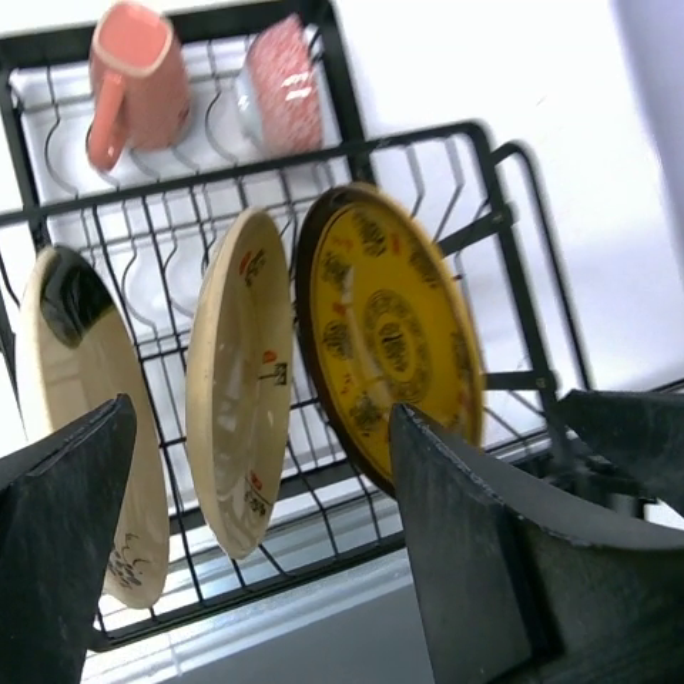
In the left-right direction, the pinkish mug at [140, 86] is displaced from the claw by ten centimetres left.
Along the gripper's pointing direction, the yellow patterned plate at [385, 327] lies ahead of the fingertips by ten centimetres.
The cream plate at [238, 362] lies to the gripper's left.
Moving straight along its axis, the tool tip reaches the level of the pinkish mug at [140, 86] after thirty-one centimetres.
